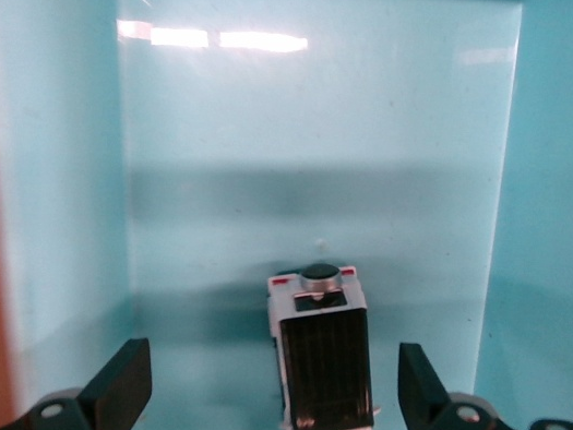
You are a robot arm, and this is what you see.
Range to the white jeep toy at (320, 362) in centimetres? 21 cm
distance camera the point at (564, 127)
Answer in centimetres. 20 cm
The point at (563, 241) to the white jeep toy at (320, 362), how far in centimetres? 13 cm
Is the point at (563, 241) in excess of 50 cm from the lens? Answer yes or no. no
How far does the point at (91, 368) lie from the point of view of this shot in centimetres? 20 cm
